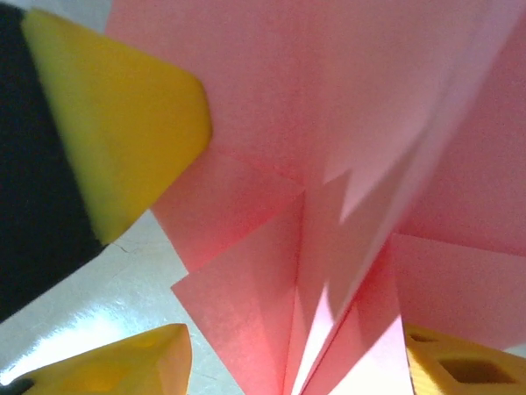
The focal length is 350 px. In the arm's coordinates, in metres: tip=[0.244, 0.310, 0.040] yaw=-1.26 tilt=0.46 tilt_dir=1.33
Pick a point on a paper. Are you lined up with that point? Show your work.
Paper: pixel (339, 100)
Where the gripper would land: (296, 321)
Offset right in the picture ≈ 0.011 m
Offset up in the picture ≈ 0.063 m
Picture right, in the arm's axes = (cos(yaw), sin(yaw)) = (cos(-1.26), sin(-1.26)) = (0.306, -0.952)
Picture up, in the arm's axes = (-sin(yaw), cos(yaw)) = (0.952, 0.306)
Move = offset right × picture right + offset up × picture up = 0.011 × (0.306, -0.952) + 0.063 × (0.952, 0.306) = (0.063, 0.009) m
Target = tip + move = (0.244, 0.310) + (0.063, 0.009) = (0.307, 0.319) m
Distance to move = √(0.063² + 0.009²) = 0.064 m
Lined up (within 0.02 m)? 0.064 ≥ 0.02, so no
